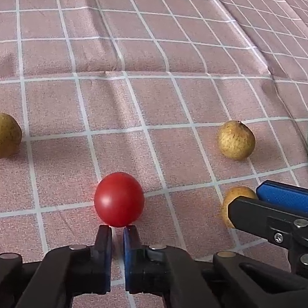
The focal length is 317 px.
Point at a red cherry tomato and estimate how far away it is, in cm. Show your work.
Location: (119, 200)
Edge pixels: (94, 208), (143, 191)
Size in the image = sqrt((143 - 94)**2 + (208 - 191)**2) = 52 px
Real size ~ 2.7 cm
Depth = focal length * real size / size in the image = 317 * 2.7 / 52 = 16.5 cm
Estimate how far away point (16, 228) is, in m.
0.159
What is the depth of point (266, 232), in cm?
13.5
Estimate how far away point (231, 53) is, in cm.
28.6
